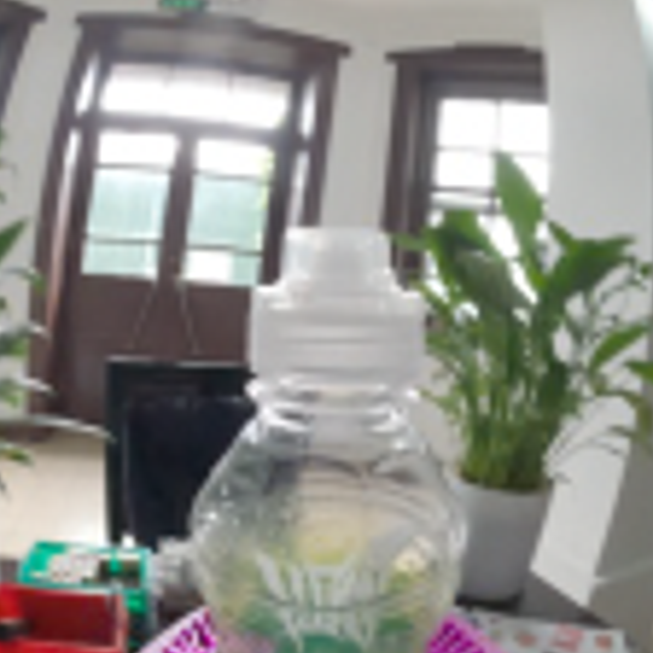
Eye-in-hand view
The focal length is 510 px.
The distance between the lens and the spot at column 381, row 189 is 3.50 m.
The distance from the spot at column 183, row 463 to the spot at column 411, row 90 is 3.28 m.
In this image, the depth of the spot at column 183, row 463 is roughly 0.91 m.
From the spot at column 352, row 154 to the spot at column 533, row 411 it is 3.14 m.
